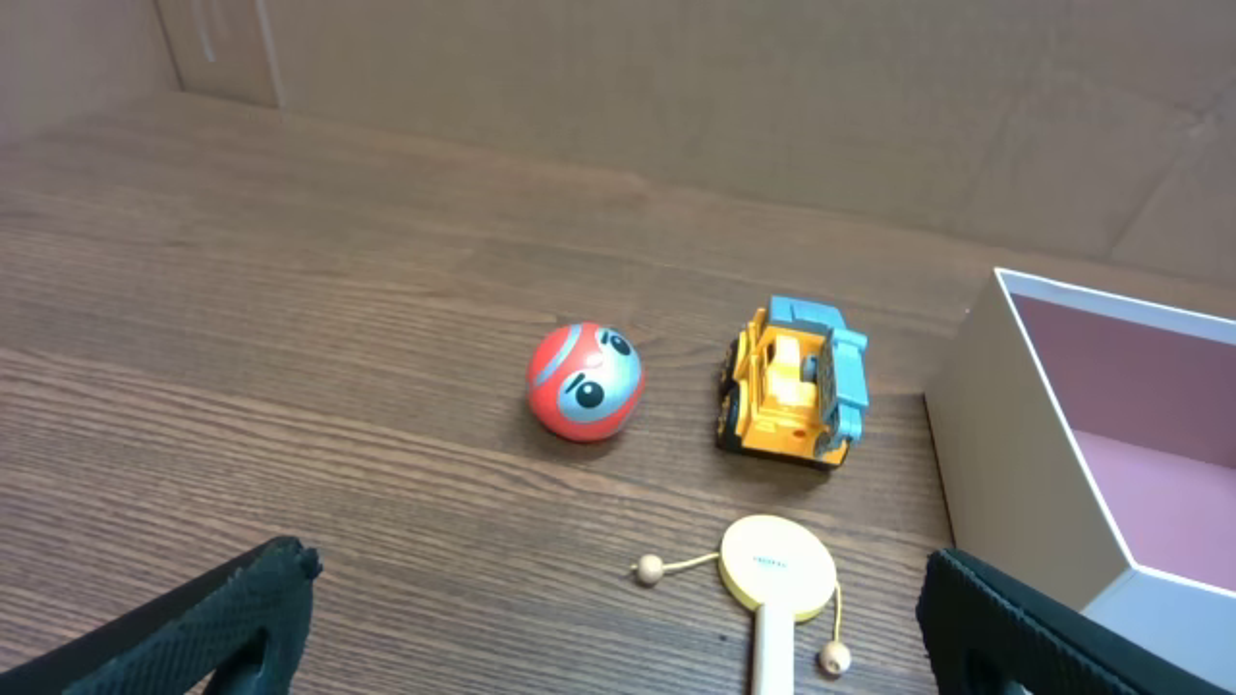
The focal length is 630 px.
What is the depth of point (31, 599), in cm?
23.0
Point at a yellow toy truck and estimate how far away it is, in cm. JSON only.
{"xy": [792, 414], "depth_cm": 29.1}
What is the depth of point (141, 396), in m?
0.31
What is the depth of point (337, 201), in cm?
49.4
